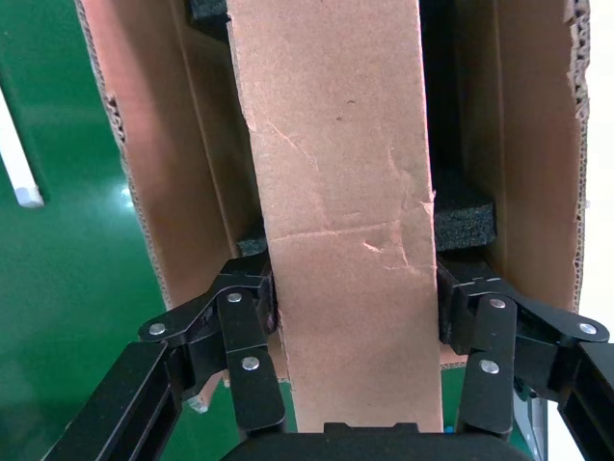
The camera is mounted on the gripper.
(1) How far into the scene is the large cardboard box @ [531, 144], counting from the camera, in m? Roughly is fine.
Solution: 0.33 meters
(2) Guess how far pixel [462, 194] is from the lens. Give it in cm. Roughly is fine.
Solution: 46 centimeters
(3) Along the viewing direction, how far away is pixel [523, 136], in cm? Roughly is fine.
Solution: 34 centimeters
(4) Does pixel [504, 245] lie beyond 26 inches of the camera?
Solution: no
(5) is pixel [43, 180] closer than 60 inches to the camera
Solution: yes
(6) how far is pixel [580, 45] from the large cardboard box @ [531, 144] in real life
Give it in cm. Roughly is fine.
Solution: 9 centimeters
